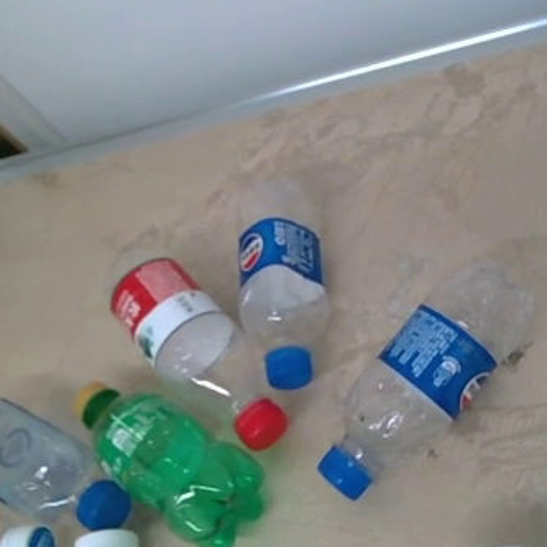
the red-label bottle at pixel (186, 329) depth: 43.0 cm.
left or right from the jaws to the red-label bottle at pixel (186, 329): Left.
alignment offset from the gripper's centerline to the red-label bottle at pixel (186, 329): Left: 8.8 cm and down: 15.8 cm.
